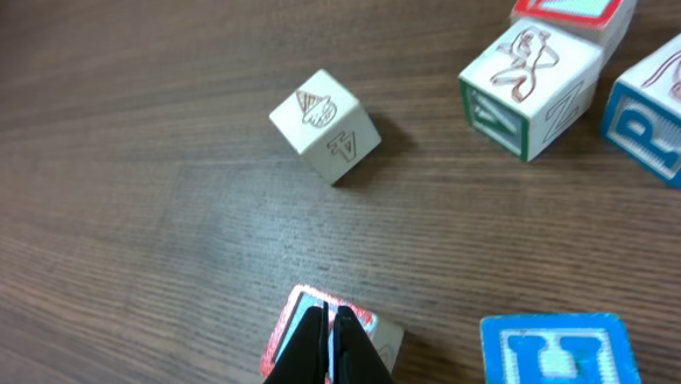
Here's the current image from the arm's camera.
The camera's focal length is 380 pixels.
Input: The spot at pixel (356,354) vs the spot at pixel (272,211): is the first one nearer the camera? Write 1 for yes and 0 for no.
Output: 1
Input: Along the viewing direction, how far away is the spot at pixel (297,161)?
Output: 181 millimeters.
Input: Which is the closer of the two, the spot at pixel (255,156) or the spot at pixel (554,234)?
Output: The spot at pixel (554,234).
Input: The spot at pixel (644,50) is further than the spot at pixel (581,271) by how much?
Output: 20 millimeters.
